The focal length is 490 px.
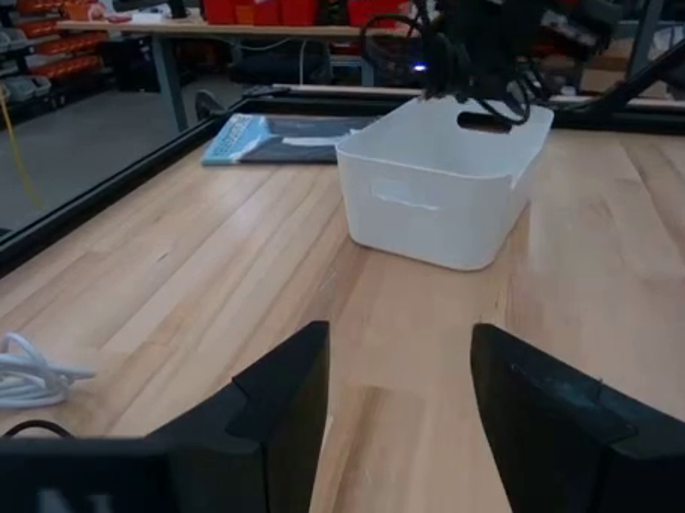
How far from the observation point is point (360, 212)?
15.89 inches

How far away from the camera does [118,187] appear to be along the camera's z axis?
1.706 feet

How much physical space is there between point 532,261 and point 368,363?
0.573 ft

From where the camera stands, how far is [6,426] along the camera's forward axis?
267 millimetres

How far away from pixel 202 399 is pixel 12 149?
3.95m

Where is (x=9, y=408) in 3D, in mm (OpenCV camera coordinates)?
(-186, 85, 278)

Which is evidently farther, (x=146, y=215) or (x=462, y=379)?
(x=146, y=215)

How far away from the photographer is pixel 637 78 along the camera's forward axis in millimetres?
627

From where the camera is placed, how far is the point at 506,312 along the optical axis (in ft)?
1.09

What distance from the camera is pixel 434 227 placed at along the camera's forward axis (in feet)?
1.22

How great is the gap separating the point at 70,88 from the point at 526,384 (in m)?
5.12

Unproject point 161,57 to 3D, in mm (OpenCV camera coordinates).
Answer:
(-1129, -1246, 3120)

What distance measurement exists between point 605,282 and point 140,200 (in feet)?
1.45

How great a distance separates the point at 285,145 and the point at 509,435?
0.58 m

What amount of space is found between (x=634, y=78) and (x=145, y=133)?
3.67 metres

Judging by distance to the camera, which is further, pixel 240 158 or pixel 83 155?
pixel 83 155

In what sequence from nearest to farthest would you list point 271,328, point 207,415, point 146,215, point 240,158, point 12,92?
point 207,415
point 271,328
point 146,215
point 240,158
point 12,92

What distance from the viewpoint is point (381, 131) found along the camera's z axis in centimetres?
44.2

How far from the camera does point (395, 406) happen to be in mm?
266

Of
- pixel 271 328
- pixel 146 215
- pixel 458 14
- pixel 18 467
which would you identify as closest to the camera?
pixel 18 467

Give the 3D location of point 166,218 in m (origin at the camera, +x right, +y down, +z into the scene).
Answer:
(-0.167, -0.036, 0.471)

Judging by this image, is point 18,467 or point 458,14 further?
point 458,14

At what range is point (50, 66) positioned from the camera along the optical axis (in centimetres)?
419.0
